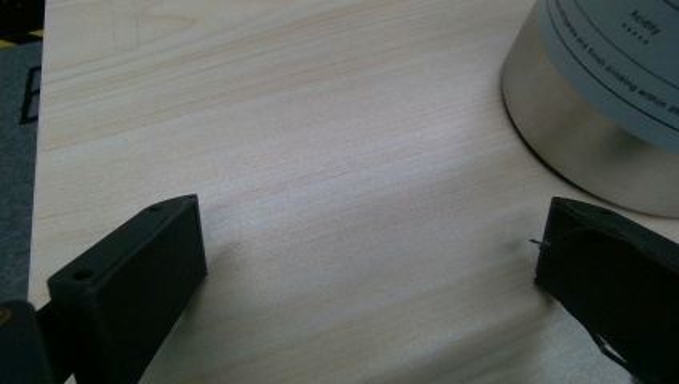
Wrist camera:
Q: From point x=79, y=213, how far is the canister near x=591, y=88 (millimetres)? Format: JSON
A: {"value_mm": 155}
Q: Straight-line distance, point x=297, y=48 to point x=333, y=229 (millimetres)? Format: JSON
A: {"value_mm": 79}
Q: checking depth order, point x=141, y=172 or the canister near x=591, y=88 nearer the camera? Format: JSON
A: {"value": "canister near x=591, y=88"}
